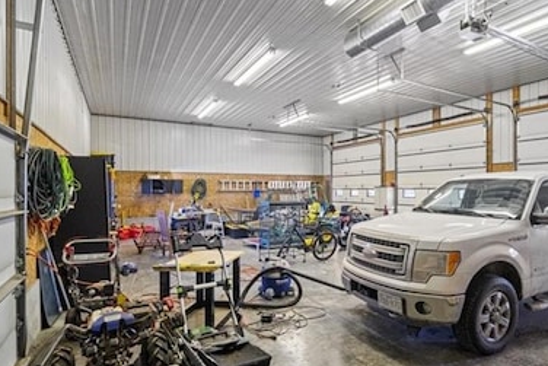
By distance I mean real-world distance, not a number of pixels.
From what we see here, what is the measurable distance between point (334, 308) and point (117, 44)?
6572 mm

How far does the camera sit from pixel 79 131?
985cm

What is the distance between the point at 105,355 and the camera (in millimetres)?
2732

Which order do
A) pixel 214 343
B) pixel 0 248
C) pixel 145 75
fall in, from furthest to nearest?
pixel 145 75, pixel 0 248, pixel 214 343

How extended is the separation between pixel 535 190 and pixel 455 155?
25.9 feet

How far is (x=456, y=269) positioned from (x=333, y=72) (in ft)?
21.2

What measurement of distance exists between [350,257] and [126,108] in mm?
11807

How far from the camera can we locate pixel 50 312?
4.75 metres

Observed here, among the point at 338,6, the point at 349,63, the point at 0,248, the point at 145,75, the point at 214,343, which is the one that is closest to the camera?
the point at 214,343

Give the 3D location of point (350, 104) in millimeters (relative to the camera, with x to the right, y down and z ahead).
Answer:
(2696, -2660, 11239)

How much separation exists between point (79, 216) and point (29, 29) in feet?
8.31

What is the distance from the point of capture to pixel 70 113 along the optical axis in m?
8.13

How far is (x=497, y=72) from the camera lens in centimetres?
768

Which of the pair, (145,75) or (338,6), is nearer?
(338,6)

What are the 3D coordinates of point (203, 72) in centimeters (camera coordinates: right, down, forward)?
(-160, -274, 888)

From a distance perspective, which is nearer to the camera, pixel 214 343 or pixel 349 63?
pixel 214 343

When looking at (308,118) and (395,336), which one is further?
(308,118)

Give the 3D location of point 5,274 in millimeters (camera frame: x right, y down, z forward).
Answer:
(-2166, 763, 3310)

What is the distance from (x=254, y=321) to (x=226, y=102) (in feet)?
28.6

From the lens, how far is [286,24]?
232 inches

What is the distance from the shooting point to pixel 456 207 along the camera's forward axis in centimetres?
398

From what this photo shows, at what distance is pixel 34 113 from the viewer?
457cm

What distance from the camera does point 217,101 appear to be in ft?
38.1
